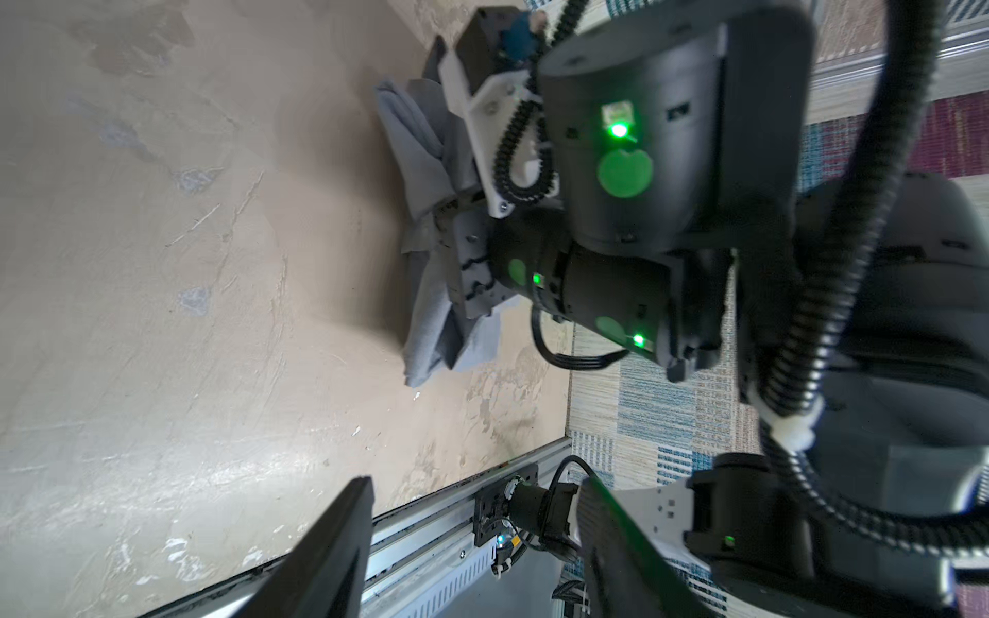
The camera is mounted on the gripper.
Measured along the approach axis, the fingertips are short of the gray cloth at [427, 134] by 30 cm.
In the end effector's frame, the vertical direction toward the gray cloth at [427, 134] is up.
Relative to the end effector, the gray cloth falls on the left.
